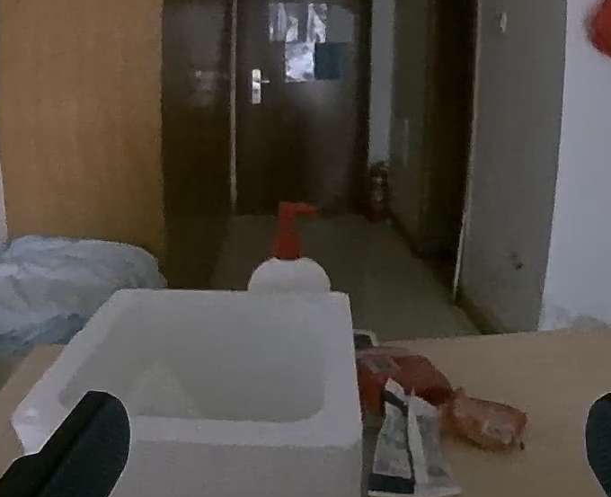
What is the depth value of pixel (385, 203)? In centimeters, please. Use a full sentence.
The distance between the lens and pixel (385, 203) is 414.1 cm.
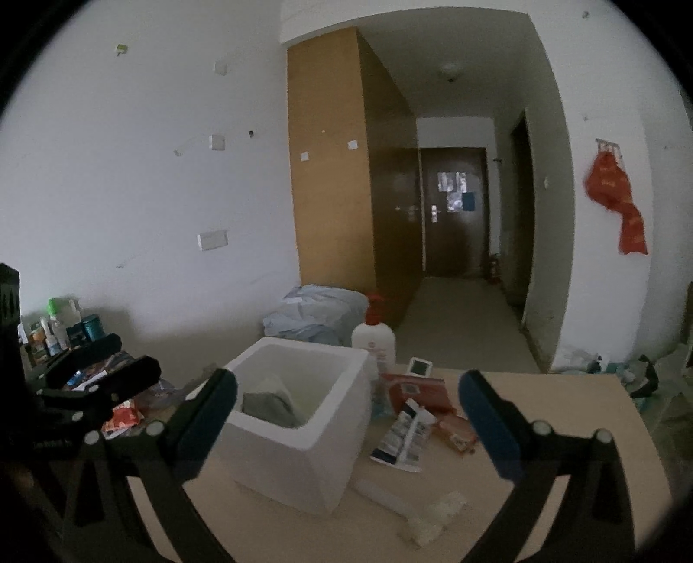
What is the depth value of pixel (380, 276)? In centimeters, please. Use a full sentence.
The distance between the lens and pixel (380, 276) is 187.3 cm.
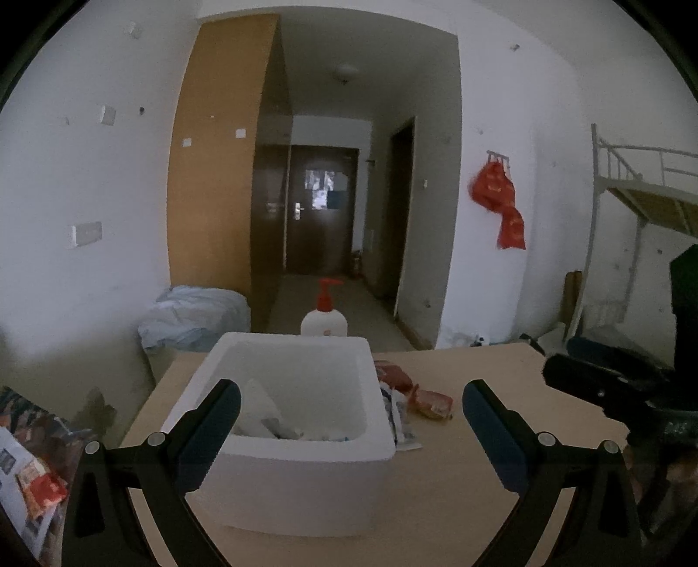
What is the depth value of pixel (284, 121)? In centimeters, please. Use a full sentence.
The distance between the lens and pixel (284, 121) is 236.7 cm.
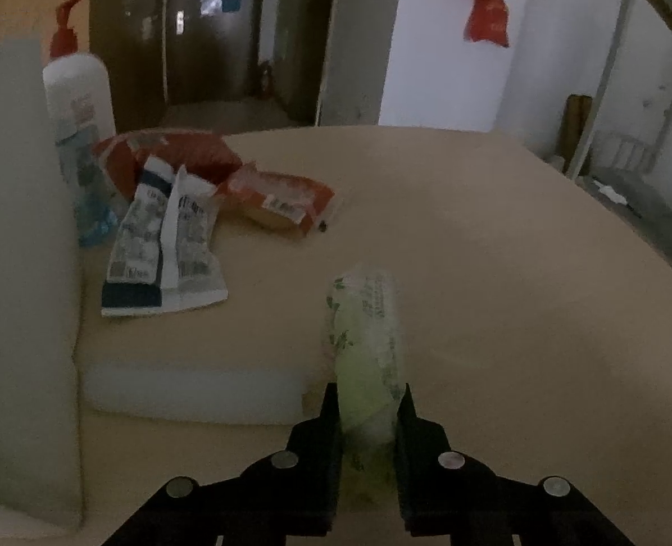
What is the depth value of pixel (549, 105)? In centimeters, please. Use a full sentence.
The distance between the lens and pixel (549, 105) is 170.7 cm.
